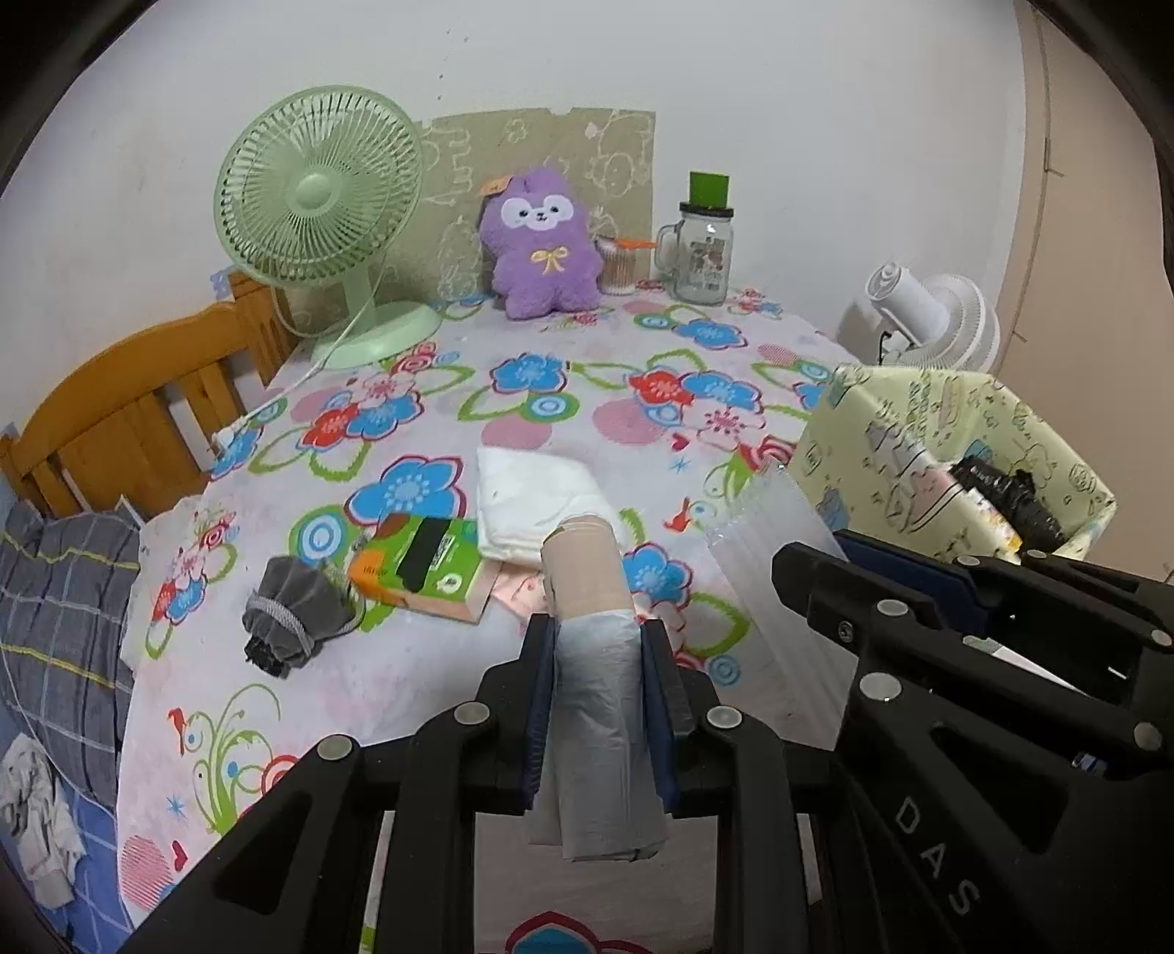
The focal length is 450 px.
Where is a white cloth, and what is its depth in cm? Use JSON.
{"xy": [527, 492], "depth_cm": 22.8}
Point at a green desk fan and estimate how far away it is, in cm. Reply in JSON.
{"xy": [320, 183], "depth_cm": 26.5}
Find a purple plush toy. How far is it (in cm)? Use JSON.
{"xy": [548, 266], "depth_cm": 47.6}
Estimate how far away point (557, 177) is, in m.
0.487
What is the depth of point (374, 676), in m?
0.194
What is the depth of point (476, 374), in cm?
40.8
